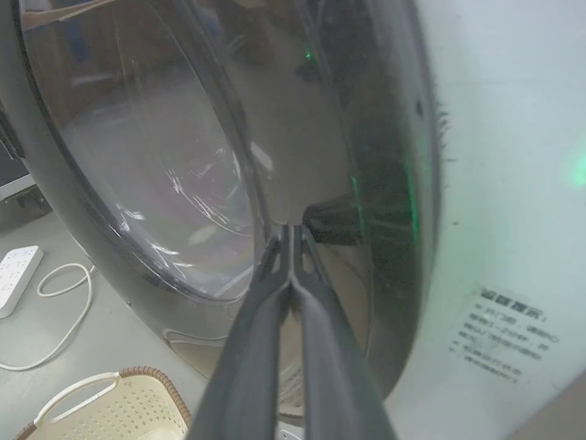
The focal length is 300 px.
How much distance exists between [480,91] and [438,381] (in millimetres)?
142

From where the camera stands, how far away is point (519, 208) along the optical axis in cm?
9.1

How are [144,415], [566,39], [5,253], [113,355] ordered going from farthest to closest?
[5,253] → [113,355] → [144,415] → [566,39]

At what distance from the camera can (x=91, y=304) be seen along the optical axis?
71.6cm

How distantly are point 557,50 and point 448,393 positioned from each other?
159 mm

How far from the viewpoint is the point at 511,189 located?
90 mm

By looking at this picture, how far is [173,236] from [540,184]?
0.340 metres

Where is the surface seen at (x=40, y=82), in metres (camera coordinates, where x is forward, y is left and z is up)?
(0.291, 0.261, 0.142)

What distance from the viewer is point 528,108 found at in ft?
0.254

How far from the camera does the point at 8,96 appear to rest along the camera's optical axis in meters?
0.298

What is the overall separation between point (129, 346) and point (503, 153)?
0.736 metres

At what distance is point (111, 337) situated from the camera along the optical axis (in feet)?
2.109

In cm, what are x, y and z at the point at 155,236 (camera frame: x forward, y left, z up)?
(35.9, 16.8, -2.0)

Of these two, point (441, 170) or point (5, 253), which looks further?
point (5, 253)

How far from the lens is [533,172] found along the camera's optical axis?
8.4 cm

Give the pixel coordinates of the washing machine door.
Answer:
(159, 153)

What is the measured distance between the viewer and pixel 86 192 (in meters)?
0.351

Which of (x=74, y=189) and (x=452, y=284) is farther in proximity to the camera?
(x=74, y=189)
